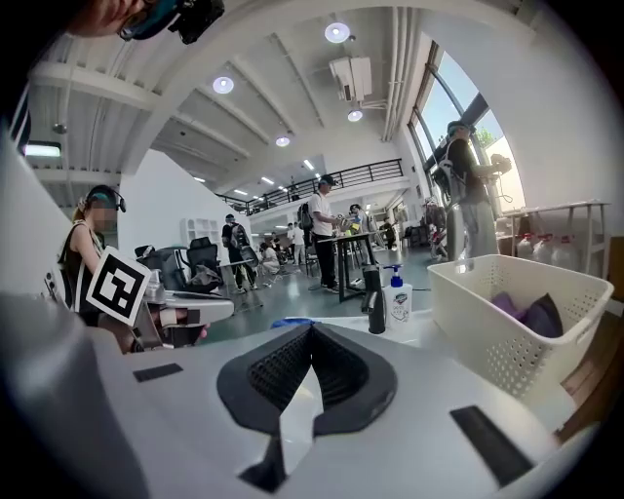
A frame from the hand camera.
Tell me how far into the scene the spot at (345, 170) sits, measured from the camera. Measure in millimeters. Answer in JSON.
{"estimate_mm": 5624}
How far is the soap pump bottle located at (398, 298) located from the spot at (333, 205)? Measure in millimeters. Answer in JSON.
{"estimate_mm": 6237}
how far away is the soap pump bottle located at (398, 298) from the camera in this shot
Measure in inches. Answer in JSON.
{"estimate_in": 12.8}
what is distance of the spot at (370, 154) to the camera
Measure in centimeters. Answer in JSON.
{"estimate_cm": 528.4}
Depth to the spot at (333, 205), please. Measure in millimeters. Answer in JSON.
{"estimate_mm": 6158}
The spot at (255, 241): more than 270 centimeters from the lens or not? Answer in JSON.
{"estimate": true}
